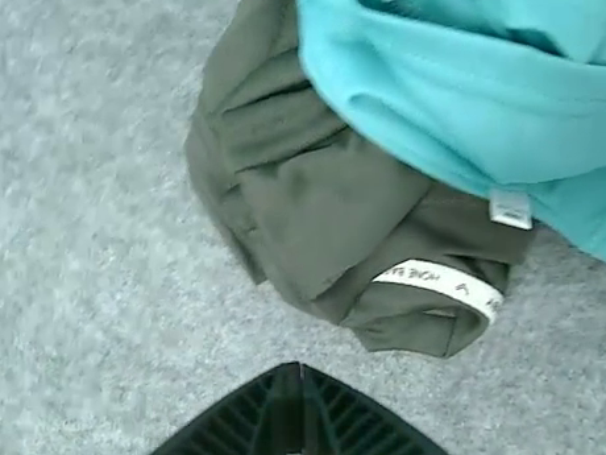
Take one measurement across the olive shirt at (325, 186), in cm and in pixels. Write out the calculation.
Real size ~ 14.4 cm
Edge pixels: (205, 65), (475, 338)
Apparent size = sqrt((475 - 205)**2 + (338 - 65)**2) = 384 px
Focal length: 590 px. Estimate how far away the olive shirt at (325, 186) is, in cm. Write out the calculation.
Distance from the camera = focal length * real size / apparent size = 590 * 14.4 / 384 = 22.1 cm
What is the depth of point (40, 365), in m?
0.27
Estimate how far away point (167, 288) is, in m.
0.26
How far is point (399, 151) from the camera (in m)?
0.20
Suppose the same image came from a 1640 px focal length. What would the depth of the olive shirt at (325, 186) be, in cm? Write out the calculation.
Distance from the camera = focal length * real size / apparent size = 1640 * 14.4 / 384 = 61.5 cm
